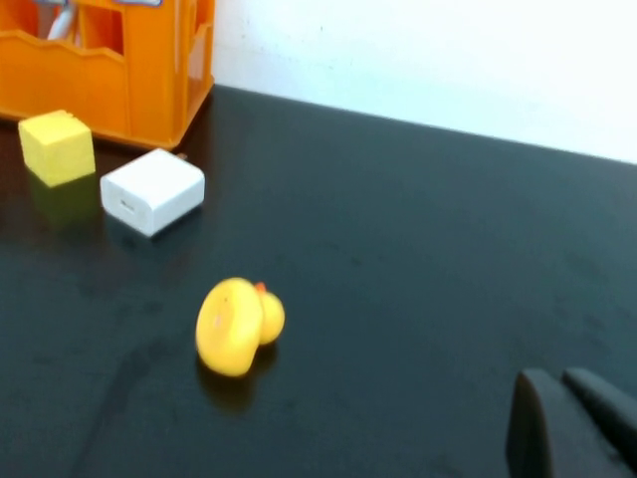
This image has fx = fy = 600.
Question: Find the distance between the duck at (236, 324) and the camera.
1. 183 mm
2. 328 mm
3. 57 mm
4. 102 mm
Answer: 2

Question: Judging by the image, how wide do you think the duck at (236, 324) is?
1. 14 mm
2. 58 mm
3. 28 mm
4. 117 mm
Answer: 2

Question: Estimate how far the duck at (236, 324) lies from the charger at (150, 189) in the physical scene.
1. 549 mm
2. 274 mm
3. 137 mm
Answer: 3

